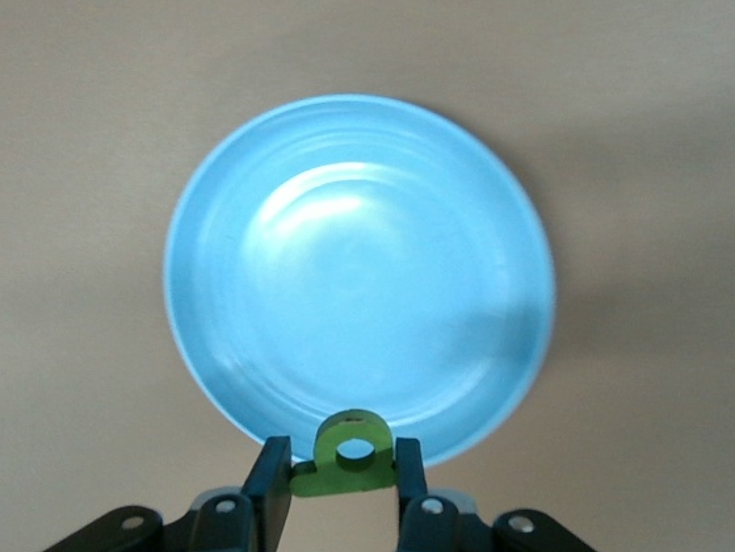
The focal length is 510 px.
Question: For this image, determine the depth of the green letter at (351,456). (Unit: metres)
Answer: The camera is 0.155 metres from the green letter at (351,456).

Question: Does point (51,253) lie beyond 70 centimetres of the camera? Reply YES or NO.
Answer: NO

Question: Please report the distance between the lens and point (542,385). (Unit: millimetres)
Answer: Somewhere near 278 millimetres.

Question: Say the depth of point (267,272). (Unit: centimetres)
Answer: The depth is 28.5 centimetres.

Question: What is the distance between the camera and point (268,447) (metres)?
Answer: 0.152 metres from the camera.

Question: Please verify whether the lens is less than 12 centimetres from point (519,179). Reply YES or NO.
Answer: NO

